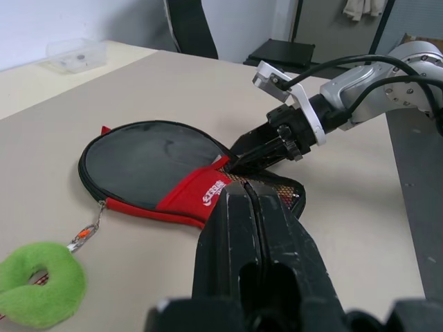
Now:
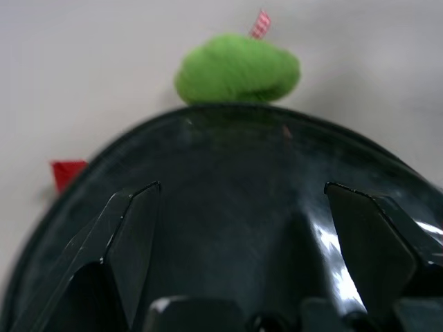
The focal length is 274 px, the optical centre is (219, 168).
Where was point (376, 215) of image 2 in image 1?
on the gripper
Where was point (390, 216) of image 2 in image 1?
on the gripper
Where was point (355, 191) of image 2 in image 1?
on the gripper
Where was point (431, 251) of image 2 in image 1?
on the gripper
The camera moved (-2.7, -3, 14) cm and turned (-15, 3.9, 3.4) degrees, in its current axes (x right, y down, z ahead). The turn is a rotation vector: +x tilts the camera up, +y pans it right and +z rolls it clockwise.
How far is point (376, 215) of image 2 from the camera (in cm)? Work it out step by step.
In image 1: it moves with the camera, so can't triangulate
Estimated depth ≈ 7.4 cm
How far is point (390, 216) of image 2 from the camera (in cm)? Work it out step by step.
In image 1: it moves with the camera, so can't triangulate
Estimated depth ≈ 7.1 cm
